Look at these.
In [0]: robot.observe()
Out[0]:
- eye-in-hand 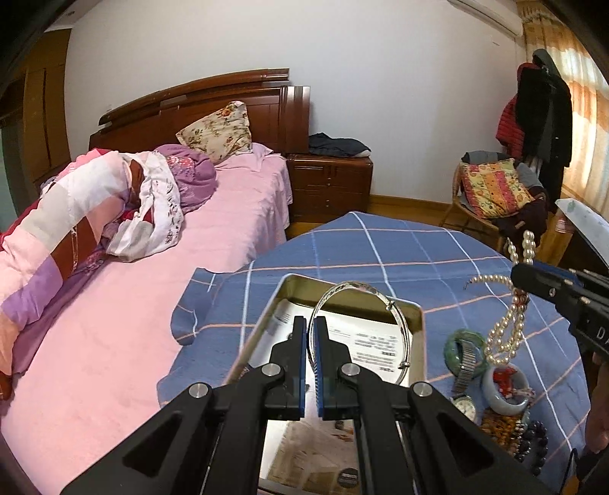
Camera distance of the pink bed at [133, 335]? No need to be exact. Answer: ~36 cm
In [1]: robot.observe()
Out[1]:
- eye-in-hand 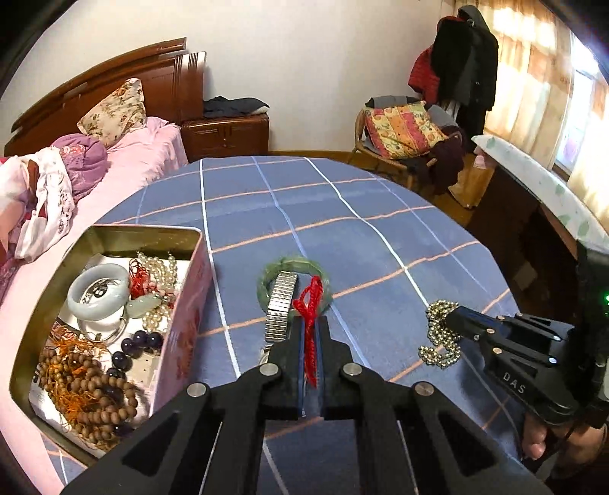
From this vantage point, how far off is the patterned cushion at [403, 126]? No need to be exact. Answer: ~104 cm
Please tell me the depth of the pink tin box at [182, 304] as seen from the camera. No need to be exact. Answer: ~14 cm
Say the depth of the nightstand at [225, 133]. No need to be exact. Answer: ~117 cm
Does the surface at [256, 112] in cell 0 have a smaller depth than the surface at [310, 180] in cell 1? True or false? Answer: False
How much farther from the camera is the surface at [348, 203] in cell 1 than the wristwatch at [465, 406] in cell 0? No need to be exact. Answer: 15 cm
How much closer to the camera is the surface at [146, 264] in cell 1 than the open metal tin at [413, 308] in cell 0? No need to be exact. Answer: 3 cm
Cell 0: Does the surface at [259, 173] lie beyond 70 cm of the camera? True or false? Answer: True
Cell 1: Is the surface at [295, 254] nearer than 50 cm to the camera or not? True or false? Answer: True
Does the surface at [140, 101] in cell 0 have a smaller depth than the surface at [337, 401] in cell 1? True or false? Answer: False
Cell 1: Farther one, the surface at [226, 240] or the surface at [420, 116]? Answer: The surface at [420, 116]
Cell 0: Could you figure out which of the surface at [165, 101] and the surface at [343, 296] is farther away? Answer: The surface at [165, 101]
